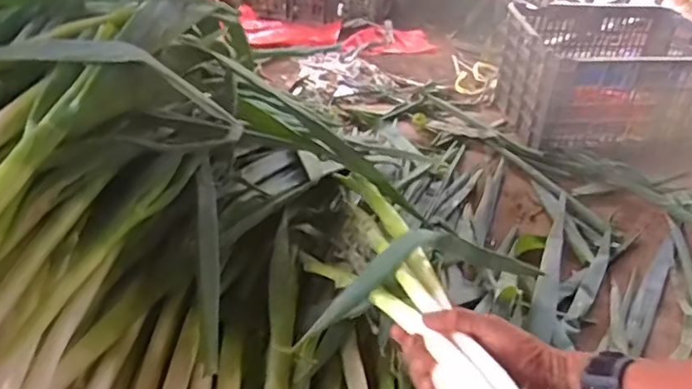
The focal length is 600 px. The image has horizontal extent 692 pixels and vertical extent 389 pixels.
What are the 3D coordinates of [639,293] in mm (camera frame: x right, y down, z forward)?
(508, 170, 1009)

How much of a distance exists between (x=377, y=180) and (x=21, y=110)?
17.55 inches

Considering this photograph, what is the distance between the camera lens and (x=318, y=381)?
2.584 ft

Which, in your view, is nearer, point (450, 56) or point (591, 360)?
point (591, 360)

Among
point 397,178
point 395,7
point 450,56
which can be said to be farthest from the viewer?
point 395,7

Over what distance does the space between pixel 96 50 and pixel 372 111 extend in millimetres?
877

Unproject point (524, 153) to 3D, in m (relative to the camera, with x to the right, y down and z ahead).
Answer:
(0.402, -0.093, 1.317)

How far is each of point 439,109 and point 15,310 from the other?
3.373 ft

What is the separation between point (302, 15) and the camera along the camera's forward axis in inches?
71.28

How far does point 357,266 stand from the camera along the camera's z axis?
2.786ft

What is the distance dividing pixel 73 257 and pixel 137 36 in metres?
0.257

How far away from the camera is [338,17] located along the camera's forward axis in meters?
1.778

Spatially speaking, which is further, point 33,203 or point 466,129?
point 466,129

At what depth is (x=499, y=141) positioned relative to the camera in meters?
1.335

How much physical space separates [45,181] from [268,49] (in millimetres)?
1054

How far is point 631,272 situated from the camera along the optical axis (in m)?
1.048

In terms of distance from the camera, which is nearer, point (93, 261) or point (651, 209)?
point (93, 261)

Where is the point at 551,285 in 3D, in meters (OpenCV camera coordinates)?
(0.350, 0.153, 1.002)

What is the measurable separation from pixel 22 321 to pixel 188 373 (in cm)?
17.6

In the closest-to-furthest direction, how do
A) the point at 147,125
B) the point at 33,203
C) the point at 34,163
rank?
the point at 34,163 < the point at 33,203 < the point at 147,125

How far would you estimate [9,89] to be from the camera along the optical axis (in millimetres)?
633

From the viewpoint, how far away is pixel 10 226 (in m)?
0.640

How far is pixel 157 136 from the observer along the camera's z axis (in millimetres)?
747
